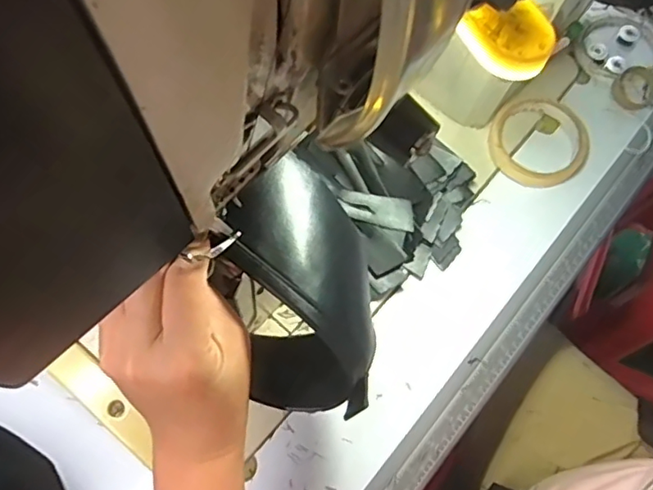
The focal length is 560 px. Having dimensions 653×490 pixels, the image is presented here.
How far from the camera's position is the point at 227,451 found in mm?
298

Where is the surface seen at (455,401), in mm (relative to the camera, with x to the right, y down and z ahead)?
(104, 126, 444)

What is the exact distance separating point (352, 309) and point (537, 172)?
0.869ft

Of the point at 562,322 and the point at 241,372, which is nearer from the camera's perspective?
the point at 241,372

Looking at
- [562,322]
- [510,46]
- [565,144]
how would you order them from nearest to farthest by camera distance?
[510,46], [565,144], [562,322]

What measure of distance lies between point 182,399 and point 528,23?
0.744ft

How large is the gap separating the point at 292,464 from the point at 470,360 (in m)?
0.16

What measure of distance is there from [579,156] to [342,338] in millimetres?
318

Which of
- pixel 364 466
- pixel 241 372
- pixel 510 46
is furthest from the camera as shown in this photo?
pixel 364 466

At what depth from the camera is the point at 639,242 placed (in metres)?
1.29

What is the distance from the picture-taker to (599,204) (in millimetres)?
500

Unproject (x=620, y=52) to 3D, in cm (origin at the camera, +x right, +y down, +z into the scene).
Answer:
(29.8, -19.6, 54.7)

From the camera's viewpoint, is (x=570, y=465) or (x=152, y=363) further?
(x=570, y=465)

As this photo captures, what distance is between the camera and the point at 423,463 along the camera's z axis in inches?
17.11

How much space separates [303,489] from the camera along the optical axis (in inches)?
16.53

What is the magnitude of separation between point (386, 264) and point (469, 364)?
4.16 inches

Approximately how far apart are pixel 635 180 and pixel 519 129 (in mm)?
121

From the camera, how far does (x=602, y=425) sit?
52.5 cm

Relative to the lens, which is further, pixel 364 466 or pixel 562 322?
pixel 562 322

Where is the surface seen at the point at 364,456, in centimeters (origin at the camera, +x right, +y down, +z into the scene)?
(2.9, 16.1, 42.4)

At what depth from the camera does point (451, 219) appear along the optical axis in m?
0.48

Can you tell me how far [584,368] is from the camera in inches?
22.39

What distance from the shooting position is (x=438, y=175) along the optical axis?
46.2 cm
